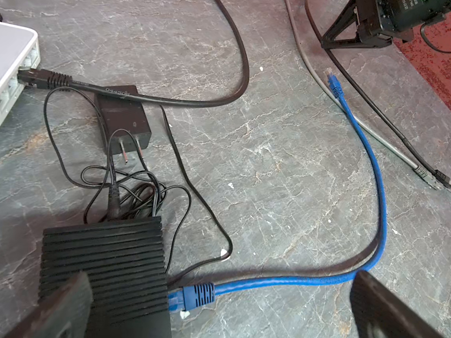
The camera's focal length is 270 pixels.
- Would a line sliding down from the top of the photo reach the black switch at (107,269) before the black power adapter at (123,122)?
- no
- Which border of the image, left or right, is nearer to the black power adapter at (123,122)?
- left
